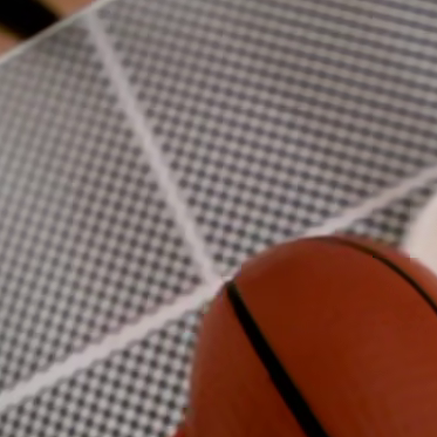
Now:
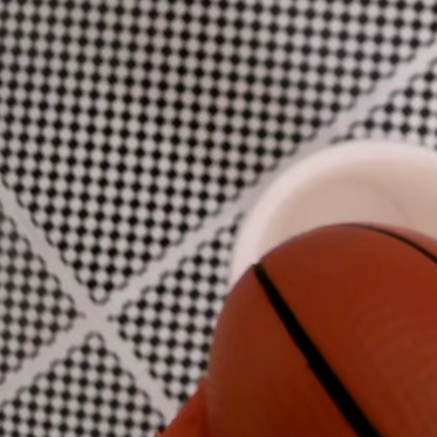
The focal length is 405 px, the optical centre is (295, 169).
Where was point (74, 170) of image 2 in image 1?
[227, 160]
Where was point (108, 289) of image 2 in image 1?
[231, 265]
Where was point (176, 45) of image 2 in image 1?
[330, 69]
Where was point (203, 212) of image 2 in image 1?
[326, 213]
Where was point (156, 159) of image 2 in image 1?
[295, 161]
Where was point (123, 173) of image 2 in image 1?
[265, 168]
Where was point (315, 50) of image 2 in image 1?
out of view
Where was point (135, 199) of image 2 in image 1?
[270, 191]
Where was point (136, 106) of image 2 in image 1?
[287, 114]
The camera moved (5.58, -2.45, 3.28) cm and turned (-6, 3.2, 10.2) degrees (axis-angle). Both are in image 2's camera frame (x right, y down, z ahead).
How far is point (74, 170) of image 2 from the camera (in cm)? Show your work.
Match in image 1: (227, 160)
Lens distortion: small
With the camera's turn undone = (227, 160) rotated by (6, -3.2, -10.2) degrees = (199, 132)
Parallax in x = 199 − 74 = 125 px
Pixels from centre = 199 − 295 = -96 px
Depth = (focal length × move right − pixels from centre × move ahead) ÷ parallax = (405 × 5.58 − (-96) × 3.28) ÷ 125 = (2259.9 − (-314.88)) ÷ 125 = 2574.78 ÷ 125 = 20.6 cm
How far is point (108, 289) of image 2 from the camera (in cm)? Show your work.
Match in image 1: (231, 265)
Lens distortion: small
With the camera's turn undone = (231, 265) rotated by (6, -3.2, -10.2) degrees = (223, 234)
Parallax in x = 223 − 108 = 115 px
Pixels from centre = 223 − 295 = -72 px
Depth = (focal length × move right − pixels from centre × move ahead) ÷ parallax = (405 × 5.58 − (-72) × 3.28) ÷ 115 = (2259.9 − (-236.16)) ÷ 115 = 2496.06 ÷ 115 = 21.7 cm
